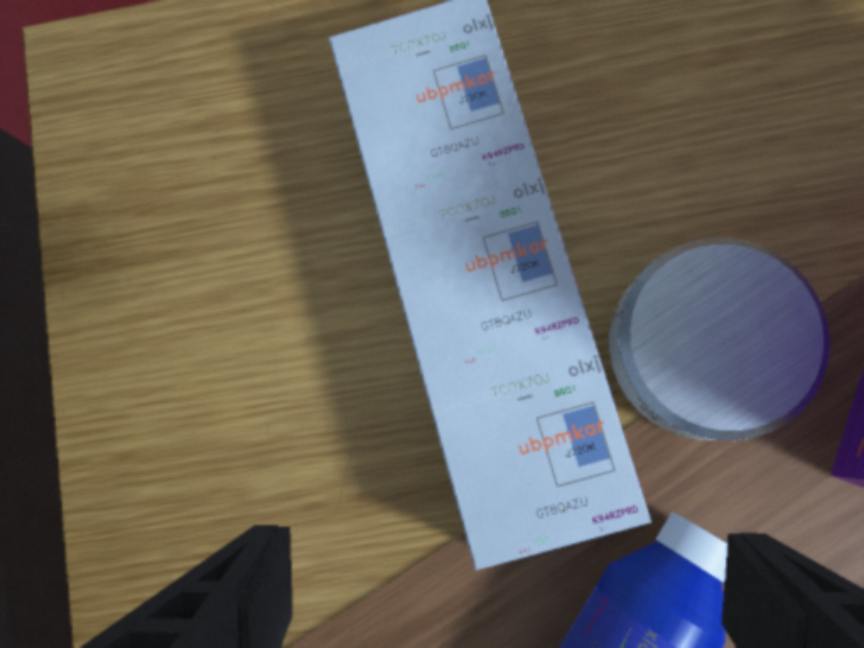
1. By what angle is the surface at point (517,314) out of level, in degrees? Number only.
0
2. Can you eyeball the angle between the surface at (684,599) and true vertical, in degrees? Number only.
58
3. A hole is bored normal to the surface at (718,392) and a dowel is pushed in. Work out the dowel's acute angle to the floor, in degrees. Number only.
90
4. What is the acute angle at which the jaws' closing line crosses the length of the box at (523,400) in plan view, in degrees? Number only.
74
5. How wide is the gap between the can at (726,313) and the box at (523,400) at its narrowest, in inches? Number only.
0.5
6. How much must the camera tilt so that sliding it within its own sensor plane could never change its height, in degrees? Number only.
9
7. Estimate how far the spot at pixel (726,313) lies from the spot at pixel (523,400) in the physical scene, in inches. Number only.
3.7
